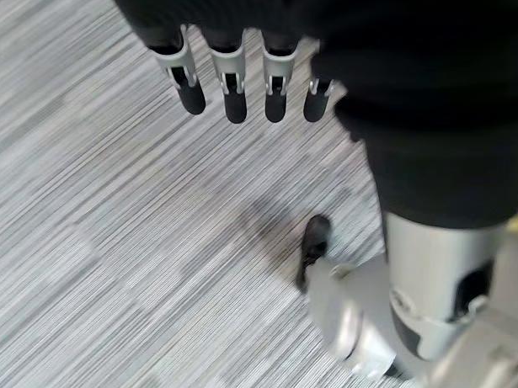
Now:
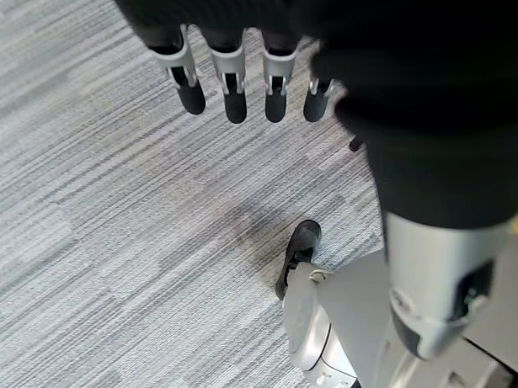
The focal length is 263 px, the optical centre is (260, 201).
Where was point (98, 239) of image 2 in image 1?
[119, 254]
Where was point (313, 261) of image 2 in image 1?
[328, 253]
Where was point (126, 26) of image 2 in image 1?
[116, 42]
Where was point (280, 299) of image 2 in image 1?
[302, 293]
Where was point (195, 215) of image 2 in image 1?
[208, 221]
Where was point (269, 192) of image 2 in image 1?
[277, 191]
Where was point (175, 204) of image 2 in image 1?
[187, 213]
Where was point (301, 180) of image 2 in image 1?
[306, 177]
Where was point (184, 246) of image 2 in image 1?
[201, 252]
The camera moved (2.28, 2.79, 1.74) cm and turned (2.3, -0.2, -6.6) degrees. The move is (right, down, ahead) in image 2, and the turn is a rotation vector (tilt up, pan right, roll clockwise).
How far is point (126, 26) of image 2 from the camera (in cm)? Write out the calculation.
In image 1: (116, 42)
Lens distortion: small
With the camera's turn undone = (116, 42) rotated by (-2.3, 0.2, 6.6) degrees = (139, 41)
Parallax in y = 41 - 26 = 15 px
Pixels from centre = 41 - 201 = -160 px
Depth = (focal length * move down - pixels from centre * move ahead) / parallax = (263 * 2.79 - (-160) * 1.74) / 15 = (733.77 - (-278.4)) / 15 = 1012.17 / 15 = 67.5 cm
